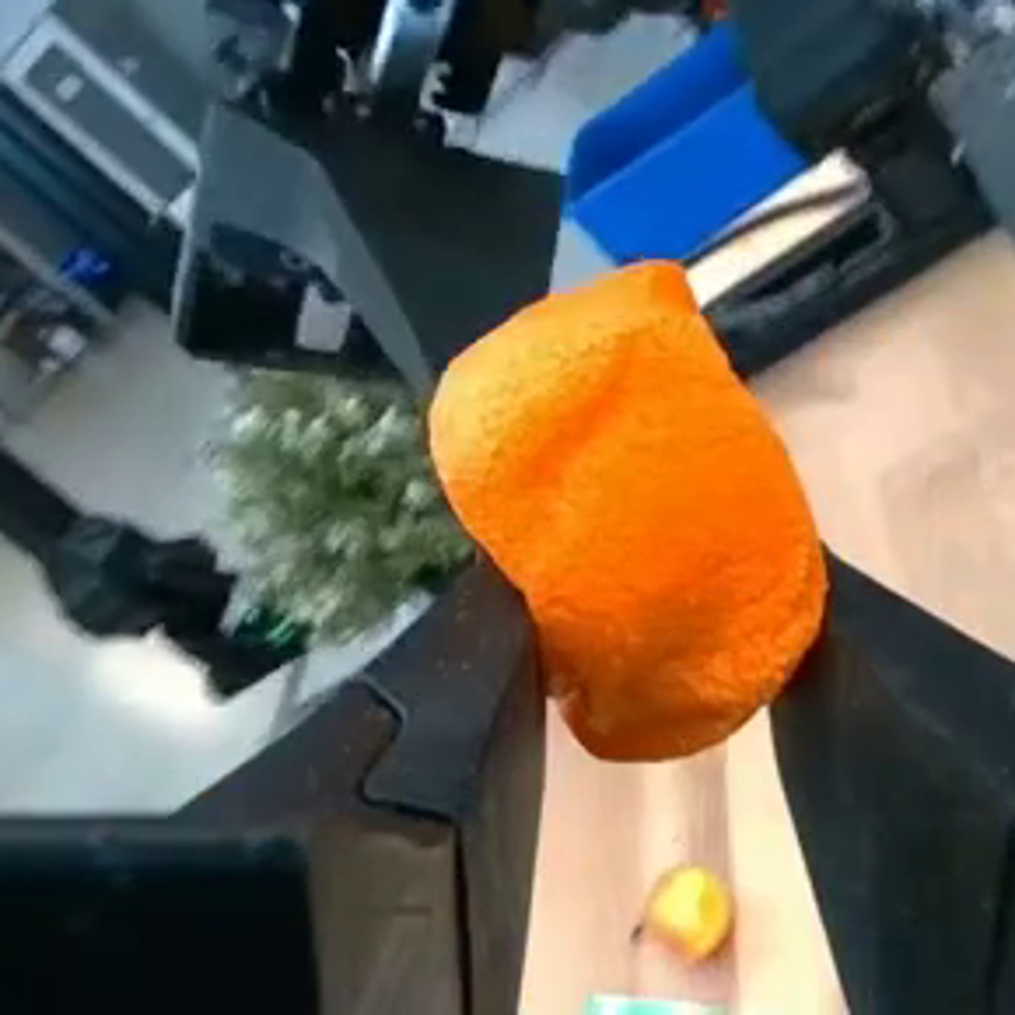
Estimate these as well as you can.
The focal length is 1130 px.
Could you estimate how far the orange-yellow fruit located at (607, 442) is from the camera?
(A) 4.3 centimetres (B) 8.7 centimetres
(B) 8.7 centimetres
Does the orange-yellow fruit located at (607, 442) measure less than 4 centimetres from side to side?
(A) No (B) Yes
(B) Yes
